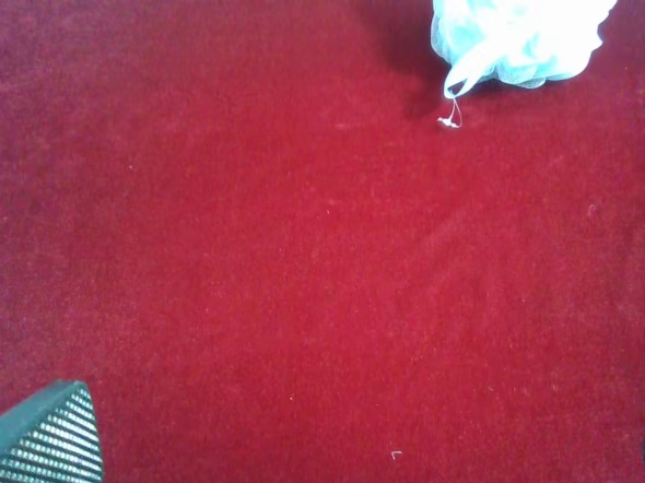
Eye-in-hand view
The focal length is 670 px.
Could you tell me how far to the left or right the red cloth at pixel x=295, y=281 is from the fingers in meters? Just about 0.036 m to the left.
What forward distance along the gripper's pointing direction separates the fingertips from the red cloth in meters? Something like 0.278 m.
